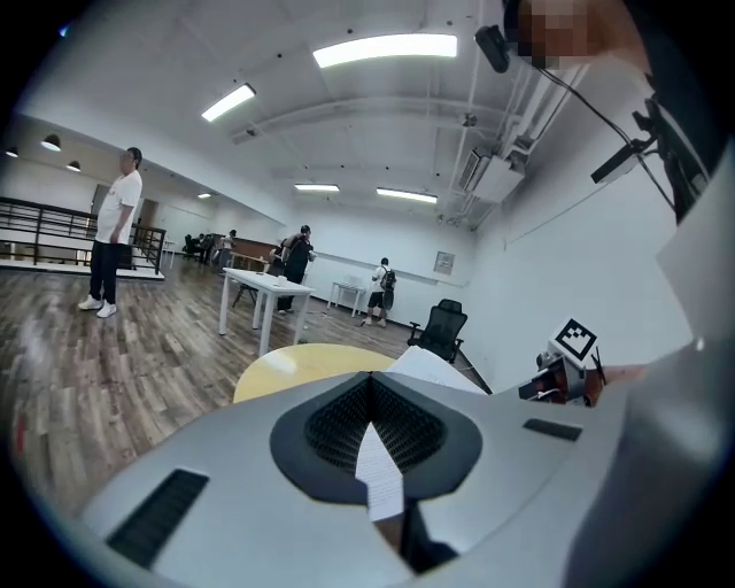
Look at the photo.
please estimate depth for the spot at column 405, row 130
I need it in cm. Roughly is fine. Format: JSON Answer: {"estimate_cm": 215}
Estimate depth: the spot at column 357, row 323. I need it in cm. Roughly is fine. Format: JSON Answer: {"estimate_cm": 389}
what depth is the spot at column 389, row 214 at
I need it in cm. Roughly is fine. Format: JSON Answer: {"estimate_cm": 466}
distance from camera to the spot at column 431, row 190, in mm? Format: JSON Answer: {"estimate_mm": 3483}
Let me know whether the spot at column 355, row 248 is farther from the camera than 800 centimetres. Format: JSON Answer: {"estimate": false}
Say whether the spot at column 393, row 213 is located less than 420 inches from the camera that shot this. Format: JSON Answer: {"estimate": true}
